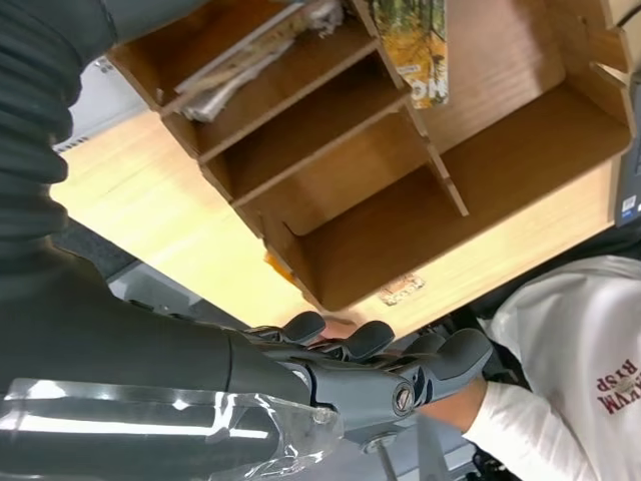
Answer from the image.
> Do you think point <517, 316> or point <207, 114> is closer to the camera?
point <207, 114>
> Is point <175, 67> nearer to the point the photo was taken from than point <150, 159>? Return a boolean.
true
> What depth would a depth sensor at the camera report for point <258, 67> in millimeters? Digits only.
209
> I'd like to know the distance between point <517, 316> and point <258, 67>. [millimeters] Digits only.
828
